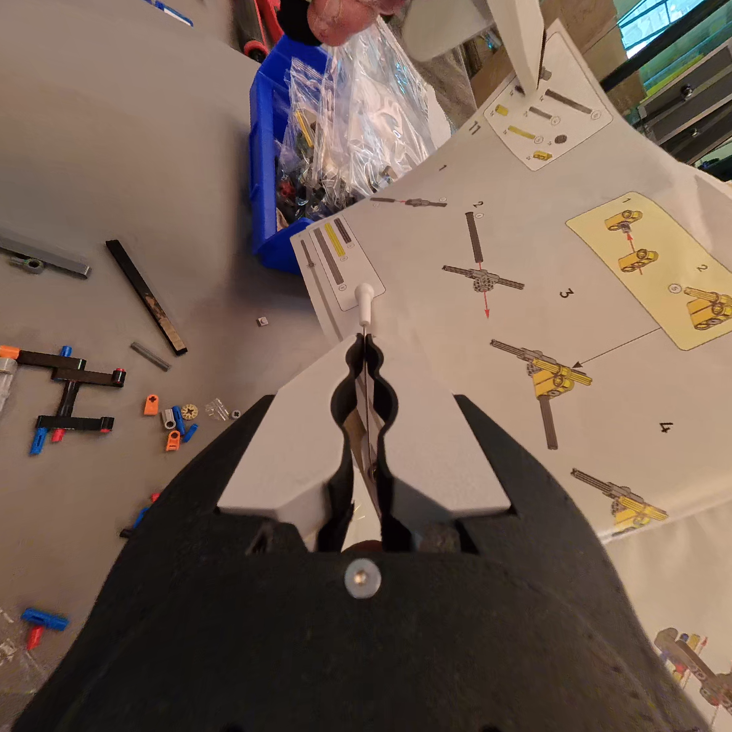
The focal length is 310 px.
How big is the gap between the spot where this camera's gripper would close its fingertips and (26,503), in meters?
0.238

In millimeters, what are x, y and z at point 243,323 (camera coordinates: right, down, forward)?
(-121, -42, 303)

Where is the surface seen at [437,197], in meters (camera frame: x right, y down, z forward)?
(0.044, -0.103, 0.187)

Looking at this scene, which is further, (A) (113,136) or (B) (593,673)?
(A) (113,136)

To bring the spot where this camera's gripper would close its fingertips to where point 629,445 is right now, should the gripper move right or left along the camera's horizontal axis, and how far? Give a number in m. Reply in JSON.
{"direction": "right", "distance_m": 0.100}

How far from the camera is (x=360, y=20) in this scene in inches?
6.97

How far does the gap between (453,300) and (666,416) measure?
94mm

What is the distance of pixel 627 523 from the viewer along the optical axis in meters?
0.116

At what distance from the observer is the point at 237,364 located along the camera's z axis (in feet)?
0.953

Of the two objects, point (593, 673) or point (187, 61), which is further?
point (187, 61)

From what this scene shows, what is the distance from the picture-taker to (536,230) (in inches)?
6.13

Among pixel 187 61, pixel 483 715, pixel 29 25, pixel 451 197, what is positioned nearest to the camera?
pixel 483 715

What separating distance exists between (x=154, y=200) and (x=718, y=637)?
0.468 metres

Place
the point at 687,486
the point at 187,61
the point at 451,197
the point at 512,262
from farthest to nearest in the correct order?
the point at 187,61 > the point at 451,197 > the point at 512,262 > the point at 687,486

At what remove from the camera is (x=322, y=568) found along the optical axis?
1.99 inches

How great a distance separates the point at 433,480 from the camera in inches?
2.74

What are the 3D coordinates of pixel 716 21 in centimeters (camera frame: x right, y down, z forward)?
(371.9, -365.5, 325.8)

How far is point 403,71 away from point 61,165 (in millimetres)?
307

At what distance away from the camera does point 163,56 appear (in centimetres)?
31.3

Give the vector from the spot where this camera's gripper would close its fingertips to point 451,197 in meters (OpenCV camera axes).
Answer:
(0.050, -0.086, 0.030)

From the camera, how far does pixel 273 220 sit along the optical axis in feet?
0.948

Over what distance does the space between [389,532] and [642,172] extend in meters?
0.219

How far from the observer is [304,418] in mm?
86

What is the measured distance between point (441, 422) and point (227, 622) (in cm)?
6.1

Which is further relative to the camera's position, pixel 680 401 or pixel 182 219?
pixel 182 219

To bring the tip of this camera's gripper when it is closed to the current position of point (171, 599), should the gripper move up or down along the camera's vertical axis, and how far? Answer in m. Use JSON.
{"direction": "down", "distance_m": 0.050}

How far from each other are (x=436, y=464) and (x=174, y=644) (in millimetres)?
55
